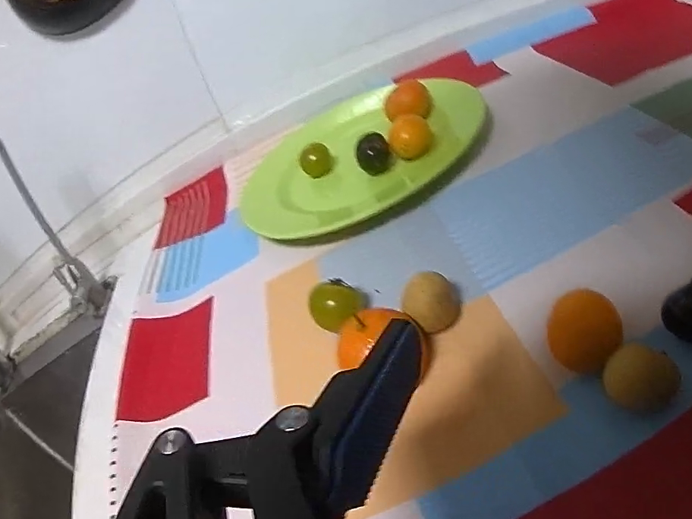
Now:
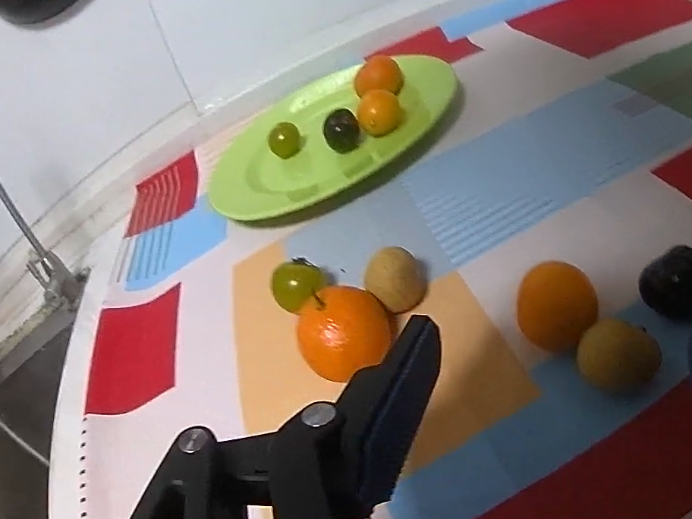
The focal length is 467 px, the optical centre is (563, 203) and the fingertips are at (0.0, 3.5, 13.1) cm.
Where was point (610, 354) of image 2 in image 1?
[633, 376]
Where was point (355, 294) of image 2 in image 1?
[393, 316]
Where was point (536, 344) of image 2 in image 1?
[565, 365]
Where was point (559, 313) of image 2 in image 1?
[586, 338]
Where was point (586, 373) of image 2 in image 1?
[611, 394]
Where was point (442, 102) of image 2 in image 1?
[471, 127]
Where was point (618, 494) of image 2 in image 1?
[637, 504]
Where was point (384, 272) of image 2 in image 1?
[421, 295]
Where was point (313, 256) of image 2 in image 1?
[349, 276]
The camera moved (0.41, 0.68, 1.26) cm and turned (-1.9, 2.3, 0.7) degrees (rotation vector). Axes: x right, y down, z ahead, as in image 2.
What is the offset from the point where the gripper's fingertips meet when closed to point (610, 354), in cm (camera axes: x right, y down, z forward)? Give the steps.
In image 1: (633, 376)
Lens distortion: small
Without the rotation = (633, 376) rotated by (1.9, -2.3, -0.7) degrees = (615, 357)
Parallax in x = 615 − 610 = 5 px, too small to triangulate
Depth by eye ≈ 14.3 cm
Right of the camera ≈ 1.5 cm
Down from the camera ≈ 4.8 cm
Offset = (right, down, depth) − fingertips = (1.5, 4.8, 14.3) − (0.0, 3.5, 13.1) = (1.5, 1.3, 1.2) cm
Would closing now pinch that exact spot? maybe
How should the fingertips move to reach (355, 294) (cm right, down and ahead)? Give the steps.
In image 1: (393, 316)
Lens distortion: too large to triangulate
Depth by eye ≈ 17.0 cm
Right of the camera ≈ -8.3 cm
Down from the camera ≈ 3.6 cm
Offset = (right, down, depth) − fingertips = (-8.3, 3.6, 17.0) − (0.0, 3.5, 13.1) = (-8.3, 0.1, 3.9) cm
Would closing now pinch that exact spot? no
